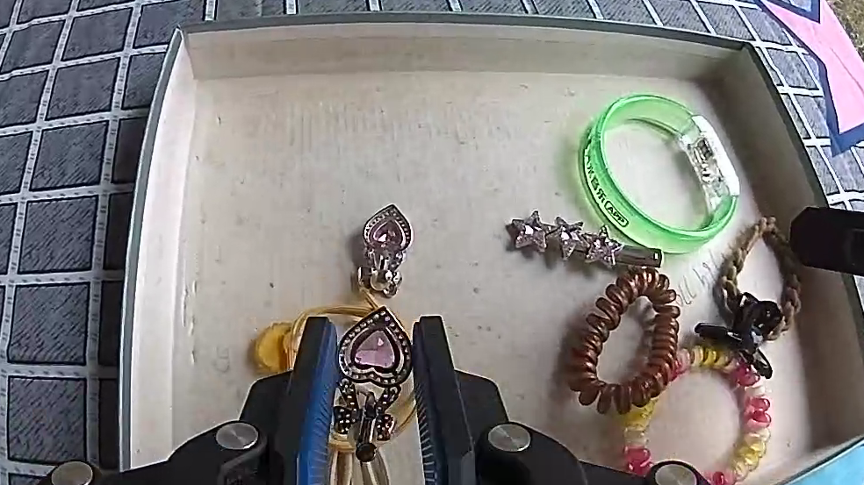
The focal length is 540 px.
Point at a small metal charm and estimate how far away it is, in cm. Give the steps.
Location: (386, 230)
Edge pixels: (373, 290), (395, 206)
Size in the image = sqrt((395 - 373)^2 + (290 - 206)^2) = 87 px
Actual size: about 3.3 cm
Distance = focal length * actual size / size in the image = 540 * 3.3 / 87 = 20.5 cm
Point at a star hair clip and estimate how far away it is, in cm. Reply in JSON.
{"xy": [581, 246], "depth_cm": 19.8}
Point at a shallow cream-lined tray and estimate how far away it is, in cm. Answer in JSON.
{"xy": [284, 131], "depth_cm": 22.6}
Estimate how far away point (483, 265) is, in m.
0.20
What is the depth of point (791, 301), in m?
0.19
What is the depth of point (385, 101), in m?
0.24
